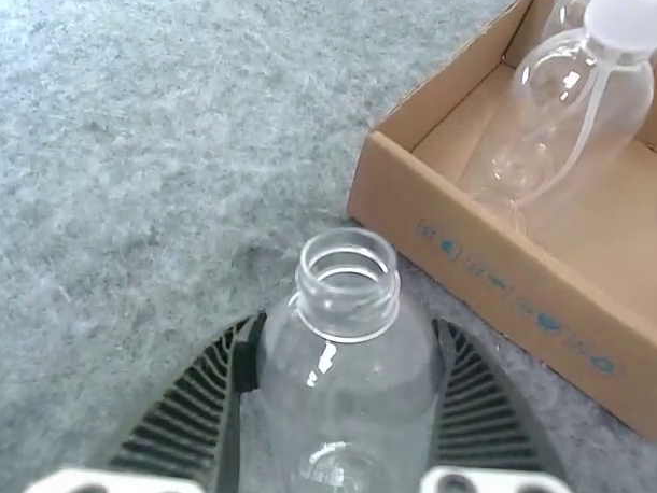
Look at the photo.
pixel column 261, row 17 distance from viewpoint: 33.9 cm.
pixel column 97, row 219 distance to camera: 24.3 cm.
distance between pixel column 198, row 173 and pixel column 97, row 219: 5.5 cm.
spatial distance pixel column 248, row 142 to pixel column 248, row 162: 1.4 cm.
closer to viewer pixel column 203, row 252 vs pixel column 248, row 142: Pixel column 203, row 252.
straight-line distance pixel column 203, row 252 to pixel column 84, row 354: 6.7 cm.
